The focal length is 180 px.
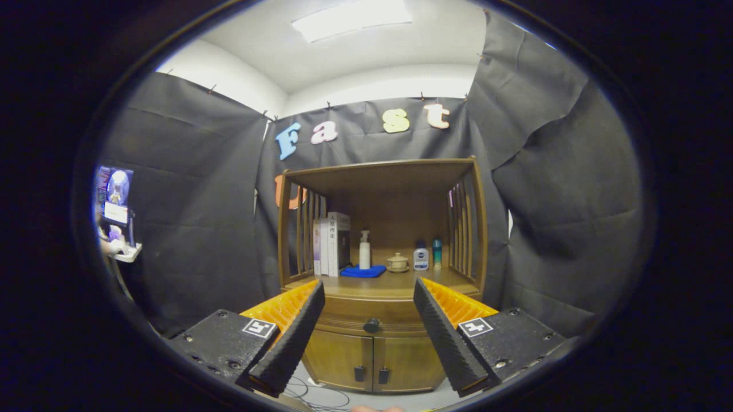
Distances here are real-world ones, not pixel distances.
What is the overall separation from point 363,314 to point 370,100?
174.6 cm

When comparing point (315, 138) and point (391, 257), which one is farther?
point (315, 138)

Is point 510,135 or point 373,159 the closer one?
point 510,135

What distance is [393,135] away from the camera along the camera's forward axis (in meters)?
1.26

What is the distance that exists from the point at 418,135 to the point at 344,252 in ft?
3.49

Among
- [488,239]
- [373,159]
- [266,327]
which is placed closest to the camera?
[266,327]

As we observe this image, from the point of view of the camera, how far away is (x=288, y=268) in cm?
48.1

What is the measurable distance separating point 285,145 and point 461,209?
1.51 meters

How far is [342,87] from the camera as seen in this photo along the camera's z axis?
2040 millimetres

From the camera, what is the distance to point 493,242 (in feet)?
2.90

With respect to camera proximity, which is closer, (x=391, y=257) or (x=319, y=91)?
(x=391, y=257)

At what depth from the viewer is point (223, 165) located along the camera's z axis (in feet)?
3.05

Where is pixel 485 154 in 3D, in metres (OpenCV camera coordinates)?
(0.763, -0.416, 1.008)

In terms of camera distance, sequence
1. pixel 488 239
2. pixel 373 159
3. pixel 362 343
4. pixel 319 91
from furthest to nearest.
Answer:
pixel 319 91
pixel 373 159
pixel 488 239
pixel 362 343

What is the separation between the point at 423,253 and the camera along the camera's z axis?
68.6 cm

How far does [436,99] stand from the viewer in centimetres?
126.8

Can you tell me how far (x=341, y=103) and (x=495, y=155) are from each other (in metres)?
1.44

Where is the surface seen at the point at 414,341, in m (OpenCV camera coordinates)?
(0.105, 0.370, 0.323)

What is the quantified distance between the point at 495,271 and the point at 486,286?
11.5 centimetres

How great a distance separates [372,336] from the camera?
0.35 m

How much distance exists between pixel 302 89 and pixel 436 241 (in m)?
3.28

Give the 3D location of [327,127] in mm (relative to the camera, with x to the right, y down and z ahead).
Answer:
(-374, -801, 1401)

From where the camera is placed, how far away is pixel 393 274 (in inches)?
25.04
